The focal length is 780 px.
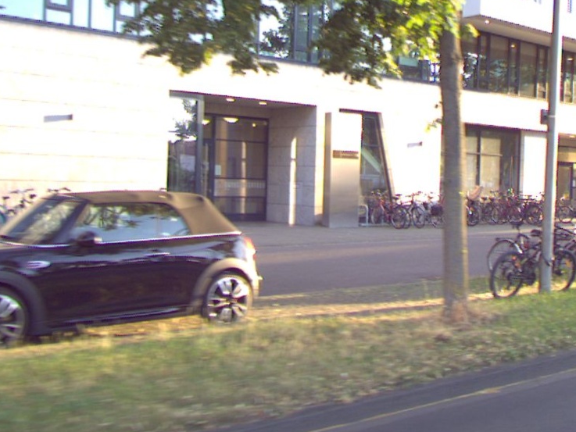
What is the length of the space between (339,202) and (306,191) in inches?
51.4

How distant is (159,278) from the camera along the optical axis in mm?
7956

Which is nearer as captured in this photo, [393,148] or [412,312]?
[412,312]

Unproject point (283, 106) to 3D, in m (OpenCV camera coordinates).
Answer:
(-0.14, -3.46, 25.27)

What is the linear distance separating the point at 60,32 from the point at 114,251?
12668 millimetres

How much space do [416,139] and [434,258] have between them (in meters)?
10.9

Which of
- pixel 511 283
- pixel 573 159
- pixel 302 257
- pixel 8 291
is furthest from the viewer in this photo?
pixel 573 159

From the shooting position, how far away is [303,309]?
9.64 meters

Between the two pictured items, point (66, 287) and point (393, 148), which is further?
point (393, 148)

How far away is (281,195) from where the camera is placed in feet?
83.3

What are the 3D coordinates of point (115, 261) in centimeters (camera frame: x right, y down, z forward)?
(-166, 42, 752)

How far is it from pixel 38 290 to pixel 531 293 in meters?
6.10

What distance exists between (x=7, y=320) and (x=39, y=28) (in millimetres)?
12996

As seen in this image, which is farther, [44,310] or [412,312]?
[412,312]

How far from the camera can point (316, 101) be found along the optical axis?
23.8m

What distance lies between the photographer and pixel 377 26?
31.5ft

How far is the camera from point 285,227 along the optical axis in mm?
21926

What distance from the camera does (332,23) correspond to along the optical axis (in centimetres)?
957

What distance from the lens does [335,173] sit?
77.1ft

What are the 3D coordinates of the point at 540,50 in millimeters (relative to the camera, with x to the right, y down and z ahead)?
(10346, -6534, 31402)

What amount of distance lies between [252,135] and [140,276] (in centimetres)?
1919

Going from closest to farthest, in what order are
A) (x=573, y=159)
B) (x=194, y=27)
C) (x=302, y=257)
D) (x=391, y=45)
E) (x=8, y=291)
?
(x=8, y=291) < (x=194, y=27) < (x=391, y=45) < (x=302, y=257) < (x=573, y=159)

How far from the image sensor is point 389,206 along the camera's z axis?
2487 centimetres
